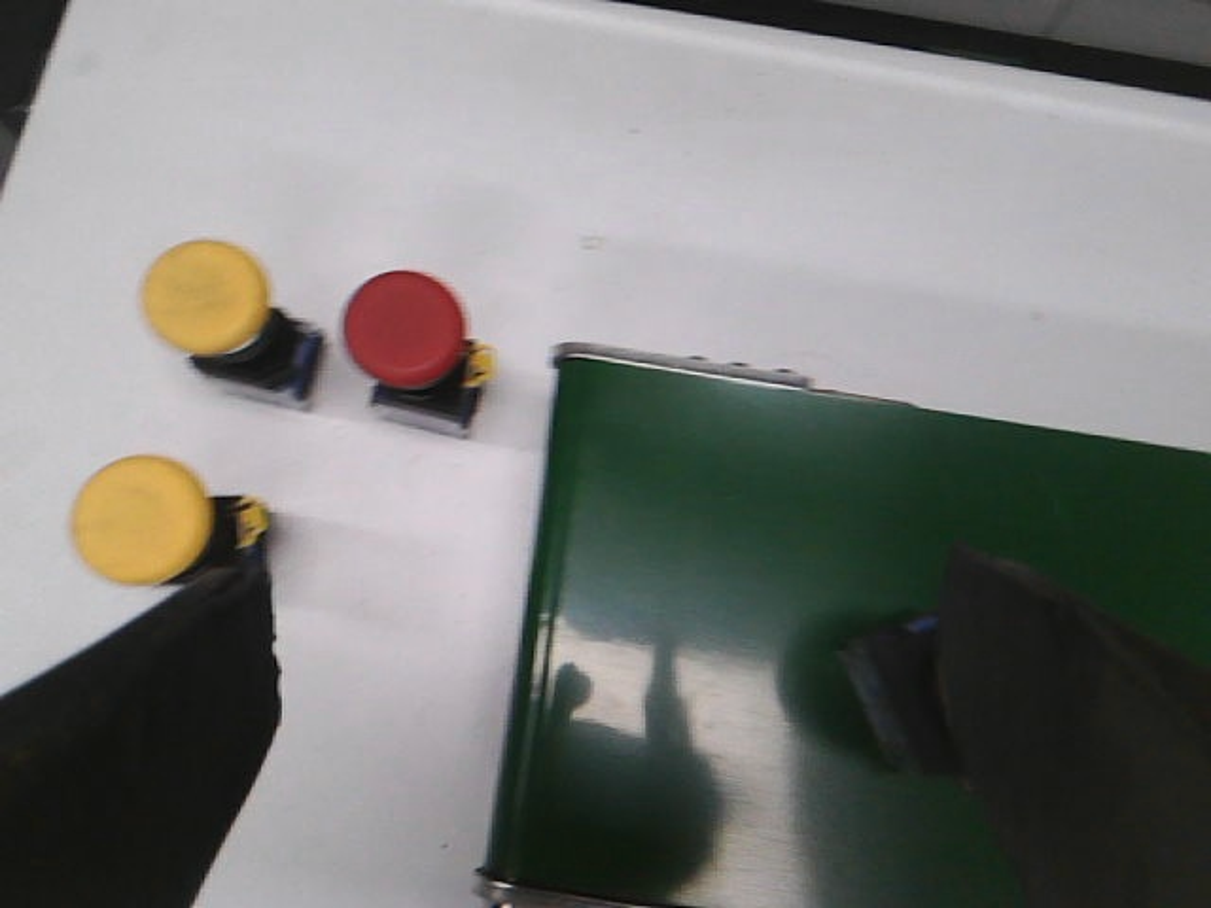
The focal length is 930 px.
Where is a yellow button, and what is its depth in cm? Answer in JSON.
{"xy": [203, 288], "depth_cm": 28.6}
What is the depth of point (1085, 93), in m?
0.412
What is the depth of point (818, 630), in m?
0.269
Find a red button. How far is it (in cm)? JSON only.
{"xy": [405, 326], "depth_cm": 28.6}
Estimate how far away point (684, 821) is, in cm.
25.2
